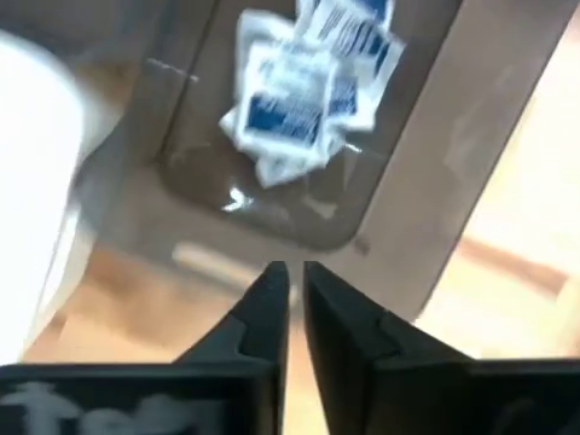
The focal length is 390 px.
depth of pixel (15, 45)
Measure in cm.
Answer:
12.8 centimeters
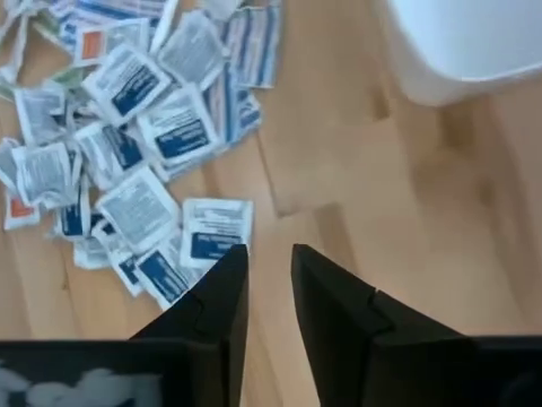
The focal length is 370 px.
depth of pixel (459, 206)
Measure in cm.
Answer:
23.3 centimeters
